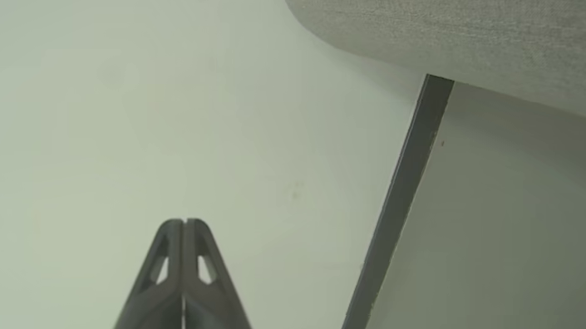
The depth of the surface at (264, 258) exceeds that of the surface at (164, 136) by 5.6 in.
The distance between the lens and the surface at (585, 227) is 19.2 in.
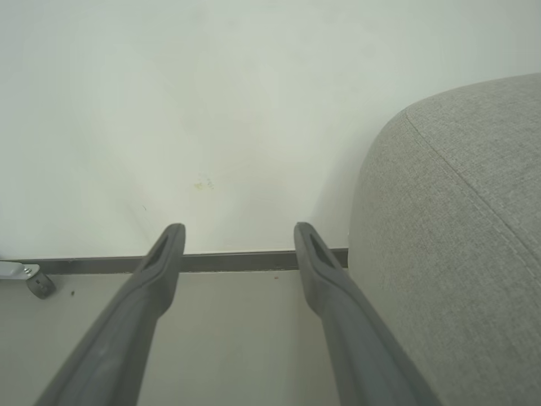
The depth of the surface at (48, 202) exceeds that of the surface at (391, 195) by 10.3 in.
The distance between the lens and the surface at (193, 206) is 18.4 in.
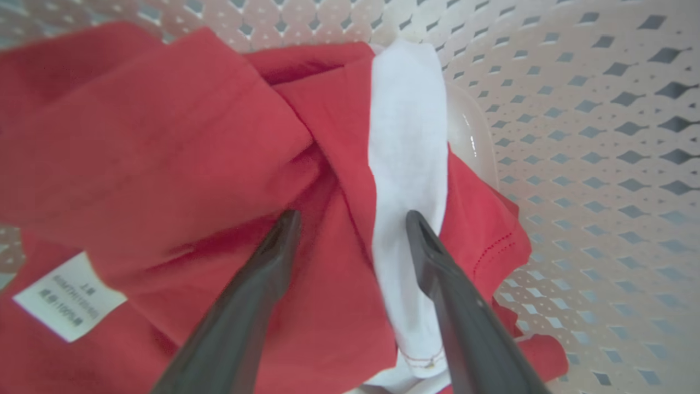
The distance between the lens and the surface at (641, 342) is 4.7 in.
